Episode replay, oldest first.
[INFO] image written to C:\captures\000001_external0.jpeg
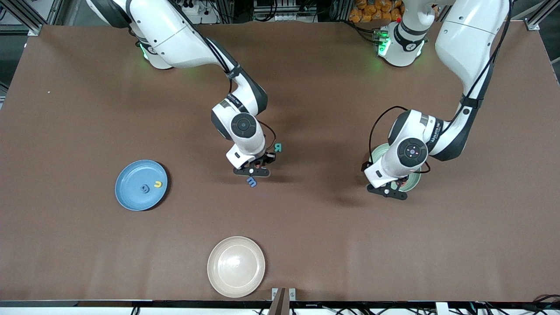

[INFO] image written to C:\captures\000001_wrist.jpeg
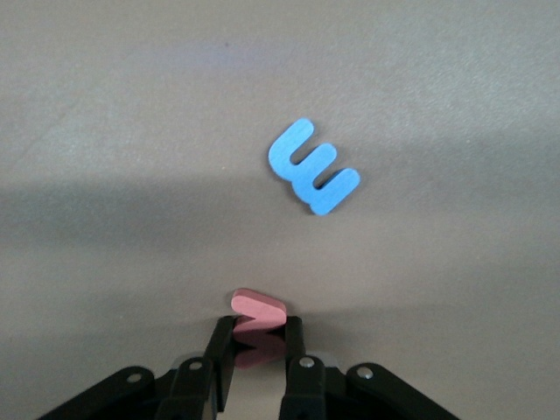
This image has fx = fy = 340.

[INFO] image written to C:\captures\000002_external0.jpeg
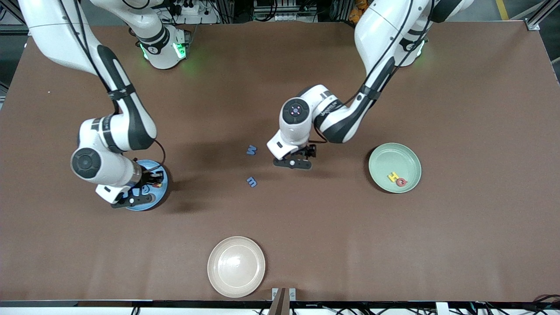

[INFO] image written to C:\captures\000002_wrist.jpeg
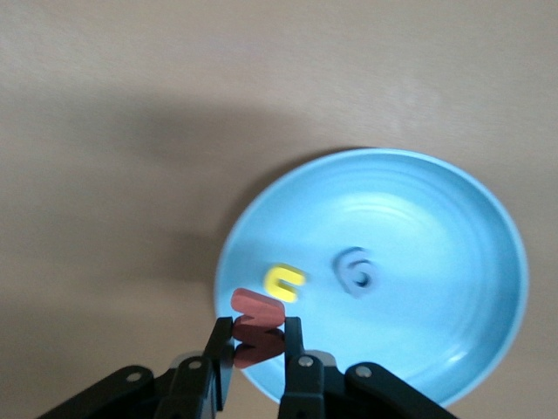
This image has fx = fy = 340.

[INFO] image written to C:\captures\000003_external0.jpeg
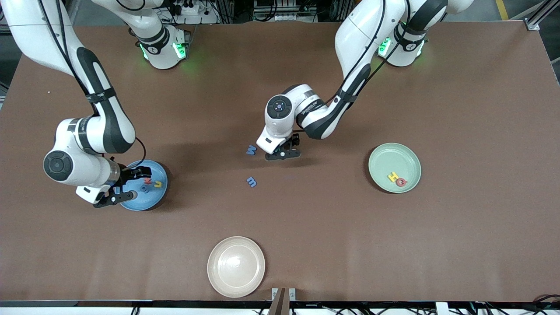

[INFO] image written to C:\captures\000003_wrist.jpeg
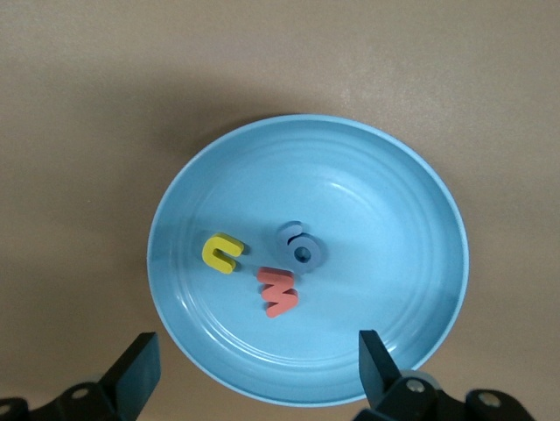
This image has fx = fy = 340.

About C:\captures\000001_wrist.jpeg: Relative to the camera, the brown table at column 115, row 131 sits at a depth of 0.146 m.
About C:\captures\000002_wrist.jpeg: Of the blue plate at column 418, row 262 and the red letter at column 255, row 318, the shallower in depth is the red letter.
